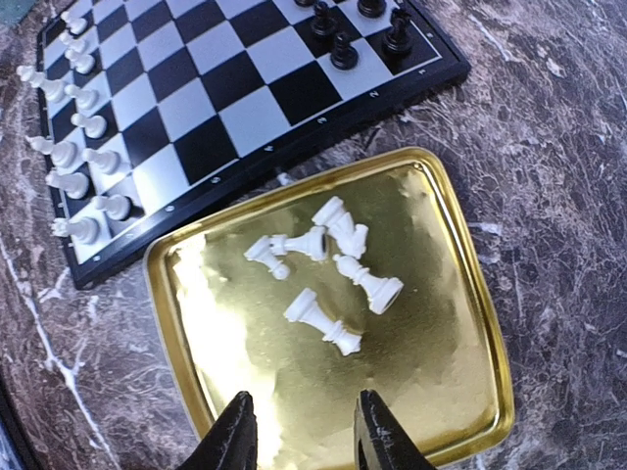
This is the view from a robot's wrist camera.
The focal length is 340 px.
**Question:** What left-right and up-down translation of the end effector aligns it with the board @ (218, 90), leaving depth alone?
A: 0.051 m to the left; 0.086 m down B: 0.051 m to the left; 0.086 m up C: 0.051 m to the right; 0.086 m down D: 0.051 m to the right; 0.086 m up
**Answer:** B: 0.051 m to the left; 0.086 m up

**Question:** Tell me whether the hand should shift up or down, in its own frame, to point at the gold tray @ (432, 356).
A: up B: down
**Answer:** B: down

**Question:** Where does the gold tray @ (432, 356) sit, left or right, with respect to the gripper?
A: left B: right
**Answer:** B: right

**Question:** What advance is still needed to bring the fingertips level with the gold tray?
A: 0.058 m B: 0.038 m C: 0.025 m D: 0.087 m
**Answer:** A: 0.058 m

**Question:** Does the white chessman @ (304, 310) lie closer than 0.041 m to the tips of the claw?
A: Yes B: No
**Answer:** B: No

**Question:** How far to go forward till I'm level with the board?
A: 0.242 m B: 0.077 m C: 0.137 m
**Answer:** C: 0.137 m

